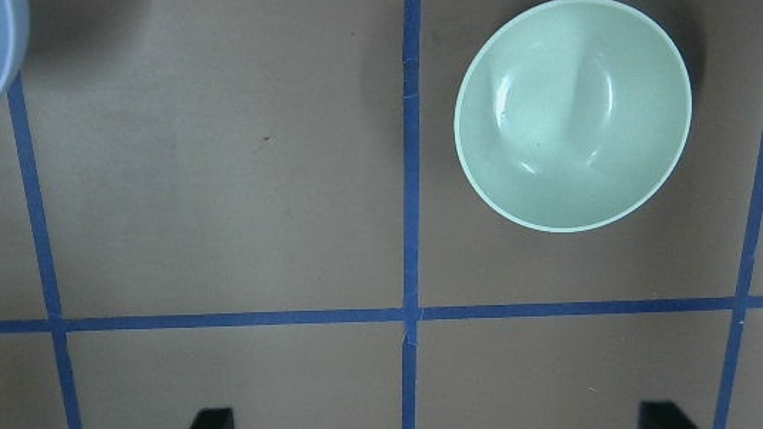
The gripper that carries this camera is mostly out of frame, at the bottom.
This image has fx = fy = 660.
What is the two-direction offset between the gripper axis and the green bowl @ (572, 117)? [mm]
right by 108, up by 69
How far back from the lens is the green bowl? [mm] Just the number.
426
